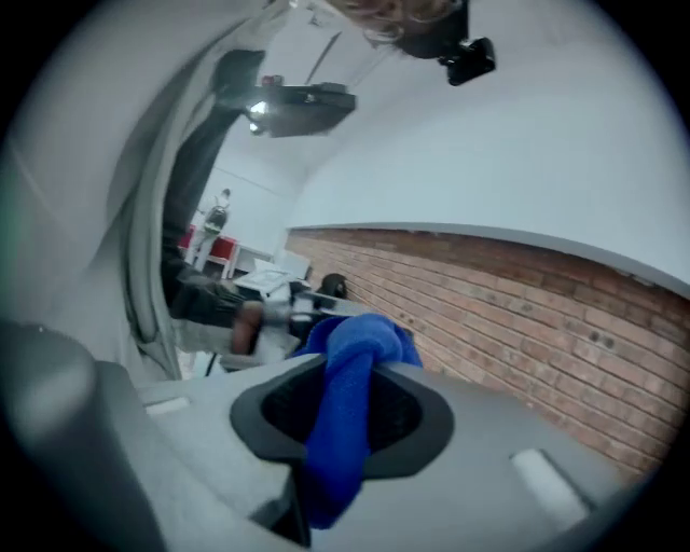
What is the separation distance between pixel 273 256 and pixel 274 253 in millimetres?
86

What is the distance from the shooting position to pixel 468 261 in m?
0.627

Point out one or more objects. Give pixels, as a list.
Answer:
- cloth (340, 432)

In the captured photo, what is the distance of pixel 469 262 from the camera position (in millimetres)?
623

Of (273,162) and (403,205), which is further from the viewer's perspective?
(273,162)

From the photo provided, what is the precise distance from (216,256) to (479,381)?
3.554 m

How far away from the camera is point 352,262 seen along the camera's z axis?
52.55 inches

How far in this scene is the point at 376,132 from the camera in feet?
4.600

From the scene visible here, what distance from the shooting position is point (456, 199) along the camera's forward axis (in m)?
0.600

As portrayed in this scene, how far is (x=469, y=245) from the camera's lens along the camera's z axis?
637 mm

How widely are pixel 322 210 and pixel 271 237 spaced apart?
2.052m

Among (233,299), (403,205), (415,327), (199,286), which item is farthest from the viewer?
(403,205)

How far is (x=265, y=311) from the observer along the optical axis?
0.165 metres

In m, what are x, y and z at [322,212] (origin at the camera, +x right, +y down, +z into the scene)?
(-0.271, -0.753, 1.838)

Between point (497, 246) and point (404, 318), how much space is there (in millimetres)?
552

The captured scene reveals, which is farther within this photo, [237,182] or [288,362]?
[237,182]

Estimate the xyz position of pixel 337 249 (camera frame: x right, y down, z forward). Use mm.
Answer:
(-78, -267, 1580)

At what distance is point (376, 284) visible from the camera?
1047mm
